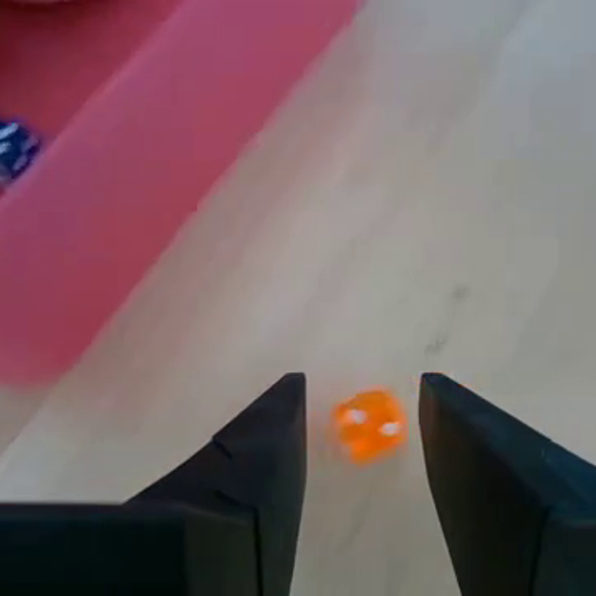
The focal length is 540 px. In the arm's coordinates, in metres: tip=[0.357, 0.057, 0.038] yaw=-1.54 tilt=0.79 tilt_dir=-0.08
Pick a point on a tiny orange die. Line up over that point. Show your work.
Tiny orange die: at (365, 421)
Spot straight below the gripper: (336, 426)
Gap right in the image: about 0.007 m
Gap up in the image: about 0.001 m
Image right, in the arm's axes = (cos(yaw), sin(yaw)) = (cos(-1.54), sin(-1.54)) = (0.031, -1.000)
Image up, in the arm's axes = (-sin(yaw), cos(yaw)) = (1.000, 0.031)
Move = gap right * image right + gap up * image up = 0.007 * (0.031, -1.000) + 0.001 * (1.000, 0.031) = (0.001, -0.007) m
Target = tip + move = (0.357, 0.057) + (0.001, -0.007) = (0.358, 0.050) m
Length of the move = sqrt(0.001^2 + (-0.007)^2) = 0.007 m
Lined up before moving (within 0.02 m)? 0.007 < 0.02, so yes
